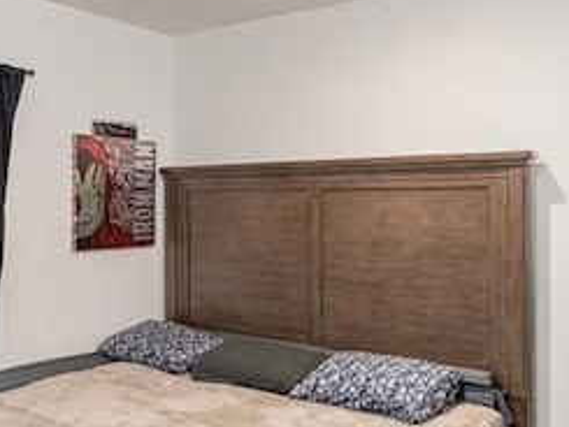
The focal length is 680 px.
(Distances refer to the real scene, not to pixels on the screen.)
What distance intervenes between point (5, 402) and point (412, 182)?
2089mm

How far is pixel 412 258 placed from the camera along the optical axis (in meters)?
3.34

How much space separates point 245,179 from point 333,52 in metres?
0.85

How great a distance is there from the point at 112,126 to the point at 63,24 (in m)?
0.62

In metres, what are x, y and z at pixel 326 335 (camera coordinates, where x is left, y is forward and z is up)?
(-0.19, 3.57, -0.63)

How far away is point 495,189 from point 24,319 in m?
2.32

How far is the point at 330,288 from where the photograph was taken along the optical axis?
3568mm

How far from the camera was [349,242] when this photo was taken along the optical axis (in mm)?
3513

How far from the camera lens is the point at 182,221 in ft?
13.4

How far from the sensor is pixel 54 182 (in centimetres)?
341

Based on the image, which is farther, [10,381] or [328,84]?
[328,84]

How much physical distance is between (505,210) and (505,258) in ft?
0.70

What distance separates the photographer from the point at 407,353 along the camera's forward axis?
3343mm

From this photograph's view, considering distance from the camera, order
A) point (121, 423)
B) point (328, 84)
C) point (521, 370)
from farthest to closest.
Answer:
point (328, 84) > point (521, 370) > point (121, 423)

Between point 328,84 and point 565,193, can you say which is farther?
point 328,84

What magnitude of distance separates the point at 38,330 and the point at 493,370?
2175mm

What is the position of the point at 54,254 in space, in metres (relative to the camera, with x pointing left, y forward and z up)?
(1.21, 3.41, -0.21)

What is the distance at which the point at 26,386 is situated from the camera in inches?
117

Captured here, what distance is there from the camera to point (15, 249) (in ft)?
10.5

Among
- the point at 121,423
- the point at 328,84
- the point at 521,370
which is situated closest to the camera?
the point at 121,423

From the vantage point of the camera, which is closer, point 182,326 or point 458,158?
point 458,158

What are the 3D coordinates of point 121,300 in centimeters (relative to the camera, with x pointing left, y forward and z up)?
(96, 384, -50)

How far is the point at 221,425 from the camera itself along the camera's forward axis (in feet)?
8.62
